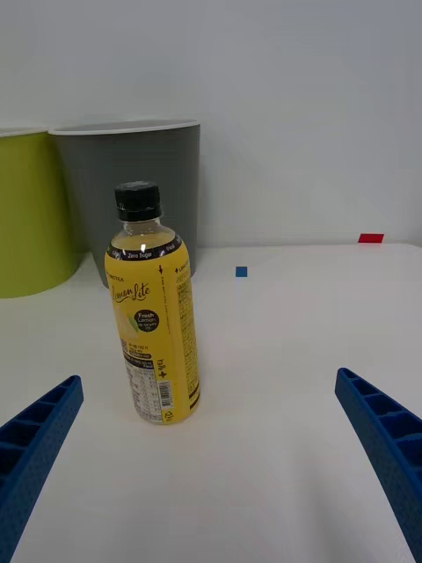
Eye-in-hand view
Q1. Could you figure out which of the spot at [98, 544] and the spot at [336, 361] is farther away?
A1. the spot at [336, 361]

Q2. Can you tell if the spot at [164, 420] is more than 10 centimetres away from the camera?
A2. yes

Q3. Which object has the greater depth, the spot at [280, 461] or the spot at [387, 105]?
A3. the spot at [387, 105]

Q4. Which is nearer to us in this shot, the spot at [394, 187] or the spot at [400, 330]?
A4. the spot at [400, 330]

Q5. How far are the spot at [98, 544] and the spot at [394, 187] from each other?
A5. 64.4 centimetres

